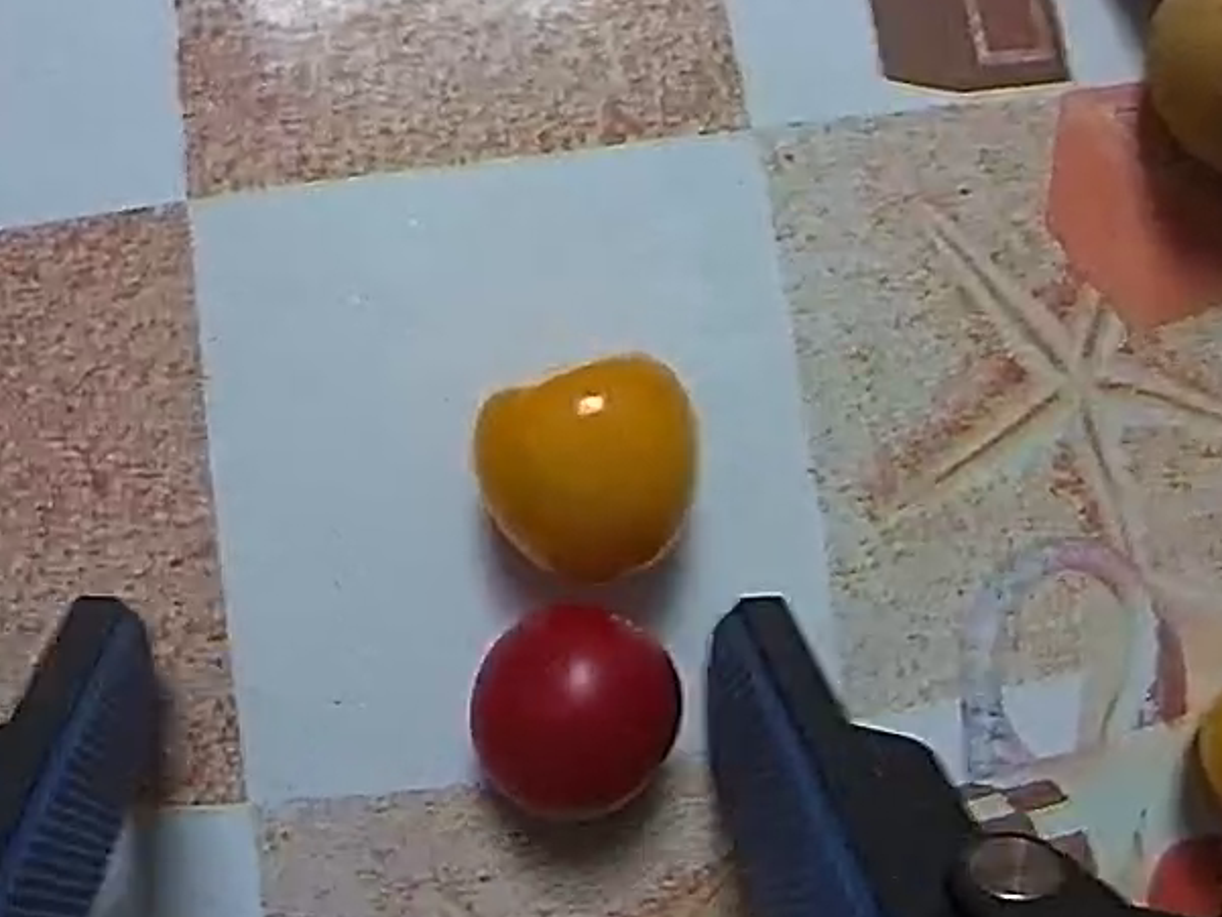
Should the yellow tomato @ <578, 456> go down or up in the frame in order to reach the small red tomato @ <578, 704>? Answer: down
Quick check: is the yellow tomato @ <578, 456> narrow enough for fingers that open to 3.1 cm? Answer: yes
